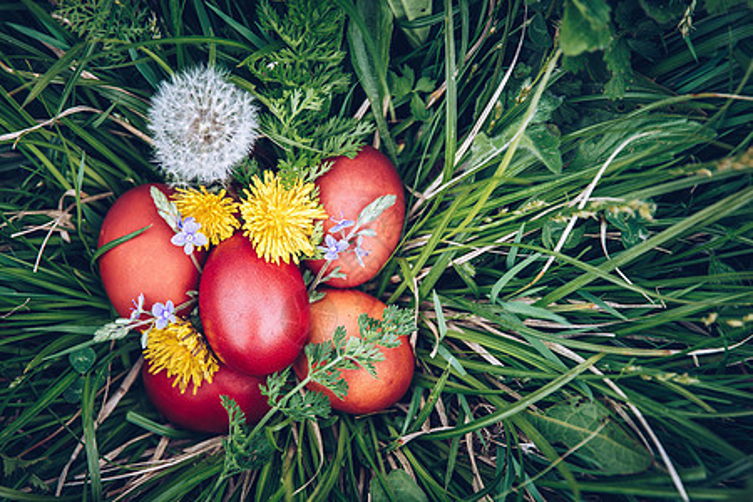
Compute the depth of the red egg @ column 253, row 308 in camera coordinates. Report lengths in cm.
That's 20.0 cm.
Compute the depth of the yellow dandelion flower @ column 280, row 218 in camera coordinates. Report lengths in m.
It's roughly 0.198 m from the lens.
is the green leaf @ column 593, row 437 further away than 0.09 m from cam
yes
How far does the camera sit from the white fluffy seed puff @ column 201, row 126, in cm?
Somewhere near 20.6 cm.
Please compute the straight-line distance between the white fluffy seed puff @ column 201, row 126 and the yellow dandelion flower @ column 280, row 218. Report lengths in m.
Roughly 0.050 m in a straight line.
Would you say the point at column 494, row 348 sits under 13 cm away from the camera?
no
